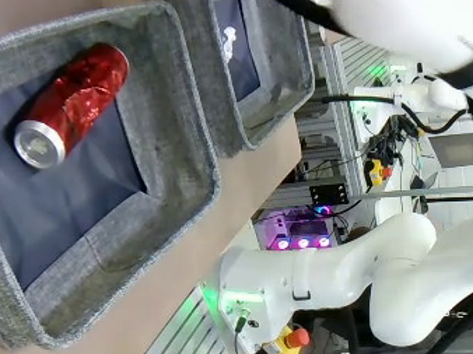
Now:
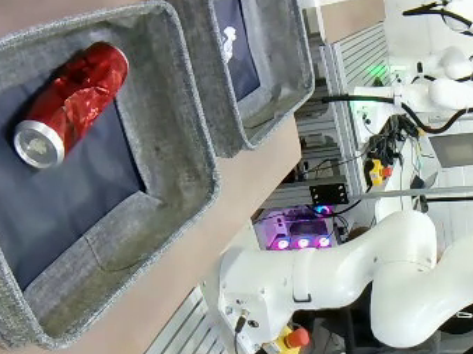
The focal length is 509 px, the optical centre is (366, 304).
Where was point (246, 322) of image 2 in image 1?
[247, 322]
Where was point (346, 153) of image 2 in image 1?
[346, 153]
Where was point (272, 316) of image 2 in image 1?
[272, 316]
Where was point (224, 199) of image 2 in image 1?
[224, 199]
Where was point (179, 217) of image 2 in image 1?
[180, 217]
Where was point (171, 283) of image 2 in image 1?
[171, 283]
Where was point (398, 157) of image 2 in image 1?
[398, 157]
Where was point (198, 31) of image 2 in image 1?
[198, 31]
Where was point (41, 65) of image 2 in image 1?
[41, 65]
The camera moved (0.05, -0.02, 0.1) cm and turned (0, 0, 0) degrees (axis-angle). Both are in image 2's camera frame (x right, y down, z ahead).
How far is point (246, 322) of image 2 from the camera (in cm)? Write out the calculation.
In image 1: (247, 322)
Lens distortion: small
Corrected for the turn = (247, 322) rotated by (0, 0, 0) degrees = (247, 322)
Parallax in x = 247 - 246 = 1 px, too small to triangulate
Estimated depth ≈ 95.3 cm
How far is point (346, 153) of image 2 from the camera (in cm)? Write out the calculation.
In image 1: (346, 153)
Lens distortion: small
Corrected for the turn = (346, 153) rotated by (0, 0, 0) degrees = (346, 153)
Parallax in x = 346 - 346 = 0 px, too small to triangulate
Estimated depth ≈ 185.2 cm
